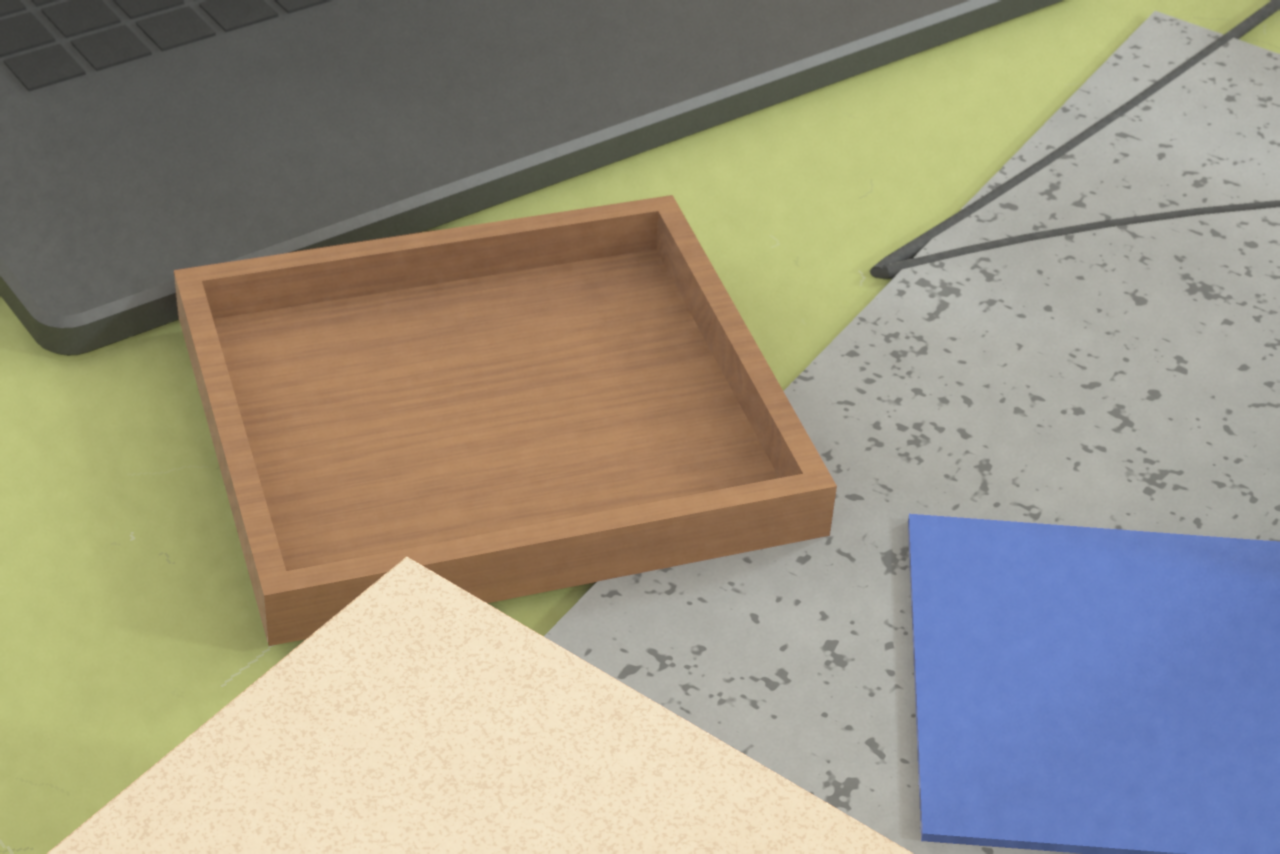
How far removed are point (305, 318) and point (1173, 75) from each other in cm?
26.2

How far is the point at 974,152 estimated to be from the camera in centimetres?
61.2

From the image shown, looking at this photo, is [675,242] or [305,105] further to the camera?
[305,105]

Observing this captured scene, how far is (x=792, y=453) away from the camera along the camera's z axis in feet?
1.607

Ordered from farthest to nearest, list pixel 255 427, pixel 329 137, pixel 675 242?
pixel 329 137 → pixel 675 242 → pixel 255 427

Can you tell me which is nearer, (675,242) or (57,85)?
(675,242)

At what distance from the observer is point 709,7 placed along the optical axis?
639mm

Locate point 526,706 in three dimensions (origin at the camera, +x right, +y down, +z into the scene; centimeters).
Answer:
(-1.8, 4.5, 36.9)

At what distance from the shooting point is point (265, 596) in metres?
0.451

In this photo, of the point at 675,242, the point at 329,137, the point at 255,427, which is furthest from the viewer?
the point at 329,137

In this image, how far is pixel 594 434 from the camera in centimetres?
50.9

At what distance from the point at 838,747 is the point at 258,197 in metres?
0.212

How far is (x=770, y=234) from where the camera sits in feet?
1.900

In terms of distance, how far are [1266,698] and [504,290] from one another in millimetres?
202

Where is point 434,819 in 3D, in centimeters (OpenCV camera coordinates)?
(-3.2, 6.1, 35.0)

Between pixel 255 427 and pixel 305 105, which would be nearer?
pixel 255 427

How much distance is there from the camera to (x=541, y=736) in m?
0.364

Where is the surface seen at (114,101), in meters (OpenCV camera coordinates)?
(-0.136, -0.085, 0.589)

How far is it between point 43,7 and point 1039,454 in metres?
0.301

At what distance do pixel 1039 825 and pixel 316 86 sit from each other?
28.6 cm

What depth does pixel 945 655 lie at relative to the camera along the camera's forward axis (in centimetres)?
46.4

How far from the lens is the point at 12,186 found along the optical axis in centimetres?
55.9

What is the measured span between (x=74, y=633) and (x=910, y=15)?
12.01 inches
